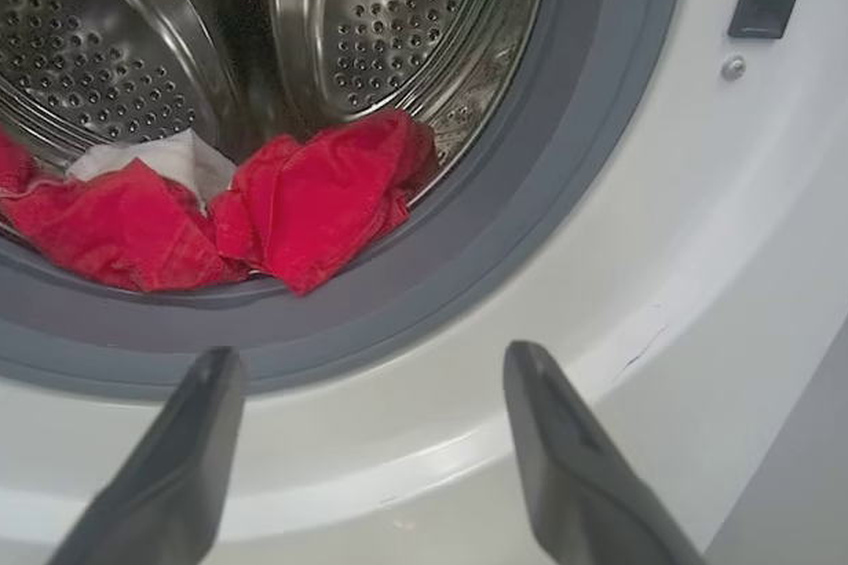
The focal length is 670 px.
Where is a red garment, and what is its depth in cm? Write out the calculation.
Location: (313, 201)
Endpoints: (2, 214), (409, 199)
Span in pixels = sqrt((409 - 2)**2 + (214 - 199)**2) = 407 px
Actual span ~ 19.2 cm
Distance from the camera = focal length * actual span / span in pixels = 670 * 19.2 / 407 = 31.6 cm
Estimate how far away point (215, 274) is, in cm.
33.1
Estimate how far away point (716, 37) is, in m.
0.241
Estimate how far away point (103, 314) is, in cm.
29.9
